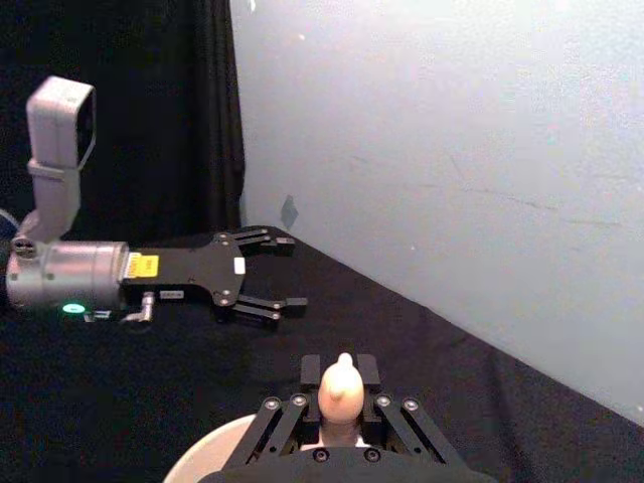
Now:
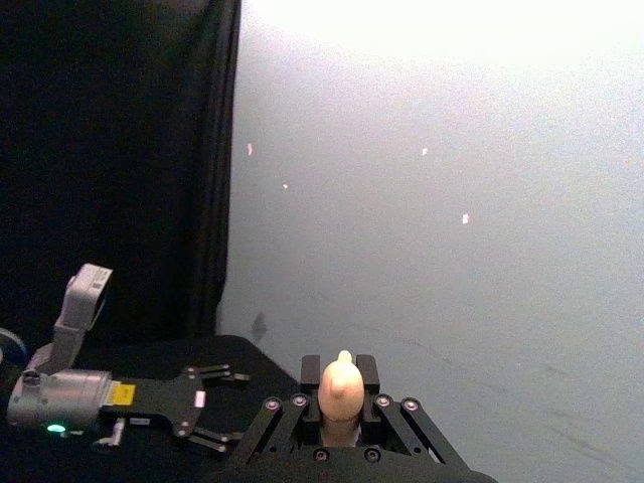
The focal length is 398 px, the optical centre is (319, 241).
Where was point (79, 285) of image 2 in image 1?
[45, 98]
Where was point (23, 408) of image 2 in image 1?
[26, 285]
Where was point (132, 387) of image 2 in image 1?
[155, 258]
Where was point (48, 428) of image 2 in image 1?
[64, 308]
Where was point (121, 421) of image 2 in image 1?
[149, 294]
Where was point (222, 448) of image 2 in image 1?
[277, 315]
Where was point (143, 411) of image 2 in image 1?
[173, 281]
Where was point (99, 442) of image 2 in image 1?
[127, 319]
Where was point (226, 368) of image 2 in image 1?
[265, 233]
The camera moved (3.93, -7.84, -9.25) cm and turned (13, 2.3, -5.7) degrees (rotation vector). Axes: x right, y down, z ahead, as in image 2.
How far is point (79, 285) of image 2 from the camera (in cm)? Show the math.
Same point in image 1: (45, 98)
Lens distortion: small
With the camera's turn undone = (45, 98) rotated by (-13, -2.3, 5.7) degrees = (49, 165)
Shift in y = 165 − 285 = -120 px
Pixels from centre = 165 − 241 = -76 px
Depth = (focal length × move down − pixels from centre × move ahead) ÷ shift = (398 × (-7.84) − (-76) × (-9.25)) ÷ (-120) = (-3120.32 − 703) ÷ (-120) = -3823.32 ÷ (-120) = 31.9 cm
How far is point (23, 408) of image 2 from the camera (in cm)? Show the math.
Same point in image 1: (26, 285)
Lens distortion: small
With the camera's turn undone = (26, 285) rotated by (-13, -2.3, 5.7) degrees = (-21, 350)
Shift in y = 350 − 408 = -58 px
Pixels from centre = 350 − 241 = 109 px
Depth = (focal length × move down − pixels from centre × move ahead) ÷ shift = (398 × (-7.84) − 109 × (-9.25)) ÷ (-58) = (-3120.32 − (-1008.25)) ÷ (-58) = -2112.07 ÷ (-58) = 36.4 cm
